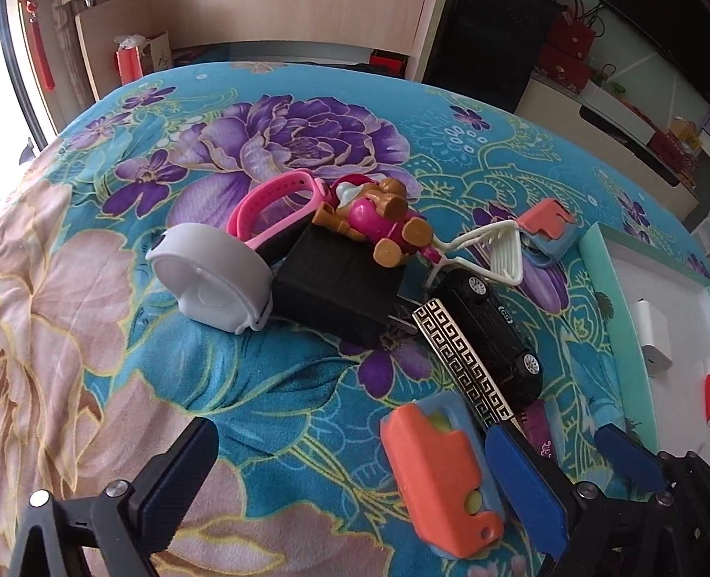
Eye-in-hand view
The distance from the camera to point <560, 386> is 153 mm.
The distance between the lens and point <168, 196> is 186 mm.
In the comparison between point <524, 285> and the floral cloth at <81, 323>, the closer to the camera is the floral cloth at <81, 323>.
